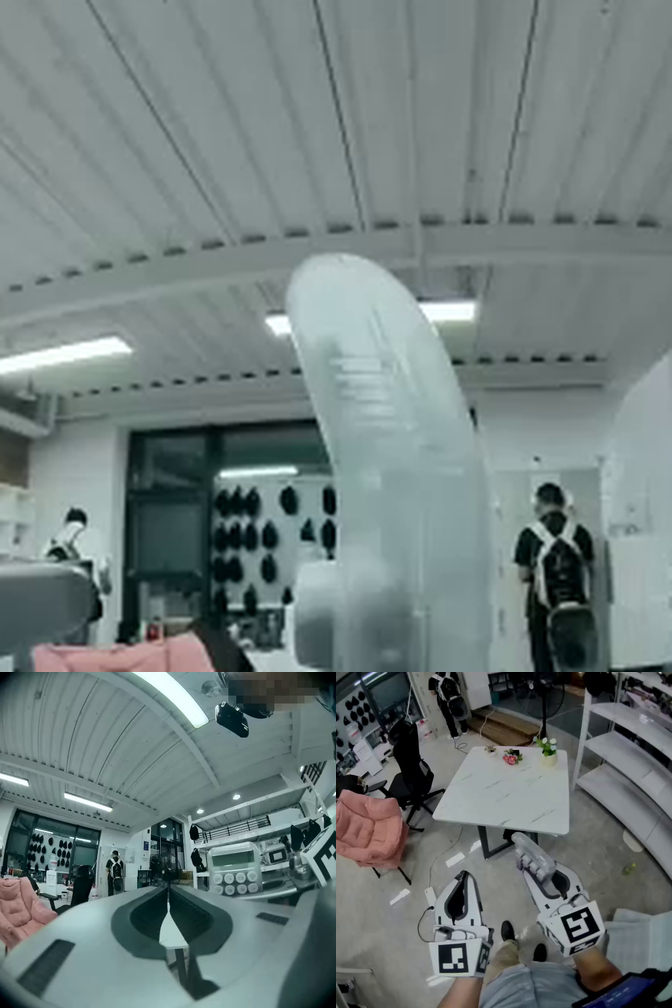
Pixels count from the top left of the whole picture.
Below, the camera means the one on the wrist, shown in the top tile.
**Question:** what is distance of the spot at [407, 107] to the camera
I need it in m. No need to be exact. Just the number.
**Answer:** 2.0

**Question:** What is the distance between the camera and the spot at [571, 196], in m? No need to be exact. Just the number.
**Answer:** 2.4

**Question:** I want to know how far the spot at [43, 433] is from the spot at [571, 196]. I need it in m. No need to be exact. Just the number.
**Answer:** 5.0

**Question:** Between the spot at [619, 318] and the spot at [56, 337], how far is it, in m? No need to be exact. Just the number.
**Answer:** 4.4

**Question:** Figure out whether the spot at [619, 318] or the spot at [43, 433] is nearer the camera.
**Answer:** spot at [619, 318]

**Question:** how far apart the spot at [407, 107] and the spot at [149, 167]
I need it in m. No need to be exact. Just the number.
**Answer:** 1.2

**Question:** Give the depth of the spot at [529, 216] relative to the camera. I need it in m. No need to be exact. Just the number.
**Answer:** 2.5

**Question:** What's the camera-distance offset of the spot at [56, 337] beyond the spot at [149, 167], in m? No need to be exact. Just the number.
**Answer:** 1.4

